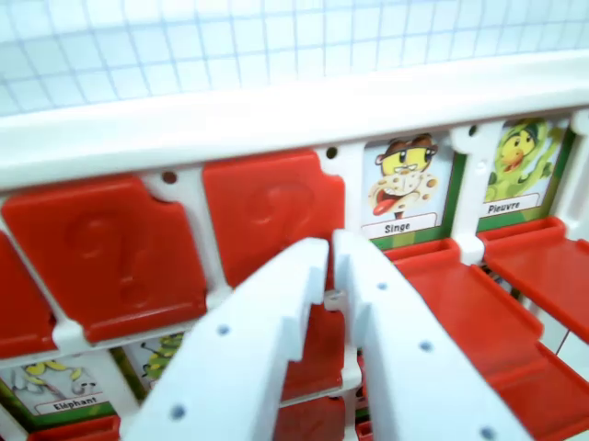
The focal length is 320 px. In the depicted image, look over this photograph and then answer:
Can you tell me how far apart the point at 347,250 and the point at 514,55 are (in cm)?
5.0

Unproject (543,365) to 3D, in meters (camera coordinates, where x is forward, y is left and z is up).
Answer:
(0.093, -0.073, -0.046)

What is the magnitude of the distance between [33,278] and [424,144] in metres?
0.09

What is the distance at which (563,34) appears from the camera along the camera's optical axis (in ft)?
0.20

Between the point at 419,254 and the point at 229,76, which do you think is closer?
the point at 229,76

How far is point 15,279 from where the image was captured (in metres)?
0.06

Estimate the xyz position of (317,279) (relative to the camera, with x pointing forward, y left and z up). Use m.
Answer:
(0.061, -0.004, -0.014)

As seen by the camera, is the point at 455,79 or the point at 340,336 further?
the point at 340,336

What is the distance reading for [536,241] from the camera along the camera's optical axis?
0.271ft

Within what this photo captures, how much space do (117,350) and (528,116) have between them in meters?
0.11

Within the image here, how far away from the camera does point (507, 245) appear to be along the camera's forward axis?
81mm

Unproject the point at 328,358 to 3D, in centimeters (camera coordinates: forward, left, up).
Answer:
(9.0, -0.9, -4.3)

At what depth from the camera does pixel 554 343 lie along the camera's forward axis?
11.2 centimetres

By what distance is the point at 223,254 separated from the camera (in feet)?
0.22

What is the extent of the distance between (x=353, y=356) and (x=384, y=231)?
41mm

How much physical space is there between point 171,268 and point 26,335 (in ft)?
0.11

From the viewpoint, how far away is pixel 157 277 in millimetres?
64

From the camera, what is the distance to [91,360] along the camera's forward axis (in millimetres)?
75

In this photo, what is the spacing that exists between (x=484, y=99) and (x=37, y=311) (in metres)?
0.10

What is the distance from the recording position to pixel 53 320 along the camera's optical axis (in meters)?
0.07

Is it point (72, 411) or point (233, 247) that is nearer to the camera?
point (233, 247)
